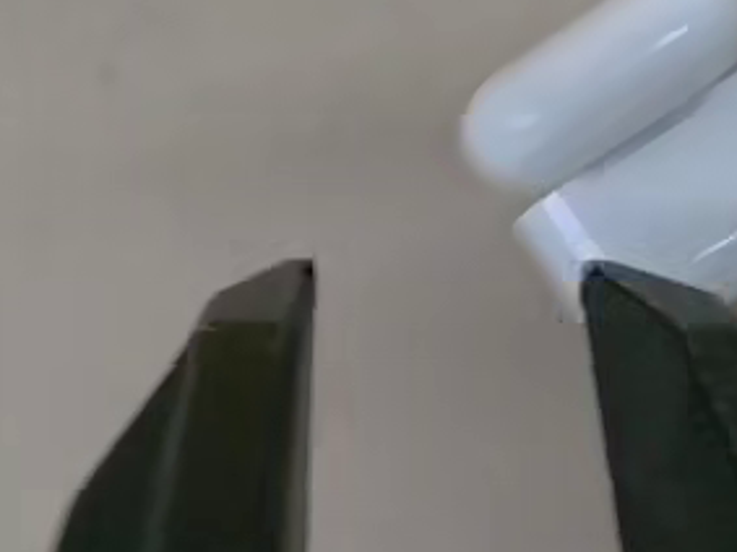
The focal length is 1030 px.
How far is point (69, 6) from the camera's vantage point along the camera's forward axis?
0.20 m

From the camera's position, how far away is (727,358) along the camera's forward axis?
0.08m

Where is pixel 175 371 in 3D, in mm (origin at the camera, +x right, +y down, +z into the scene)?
(-15, 8, 83)

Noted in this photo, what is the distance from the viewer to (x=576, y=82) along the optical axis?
0.15 meters

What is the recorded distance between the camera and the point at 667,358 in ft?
0.27

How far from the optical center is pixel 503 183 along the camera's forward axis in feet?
0.52

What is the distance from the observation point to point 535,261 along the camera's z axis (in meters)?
0.17

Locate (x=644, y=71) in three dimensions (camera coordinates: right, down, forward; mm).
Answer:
(41, -30, 151)

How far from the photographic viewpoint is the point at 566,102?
0.15 m

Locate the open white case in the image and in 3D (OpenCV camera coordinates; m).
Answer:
[665,147], at (0.044, -0.019, 0.153)

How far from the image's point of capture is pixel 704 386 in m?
0.07
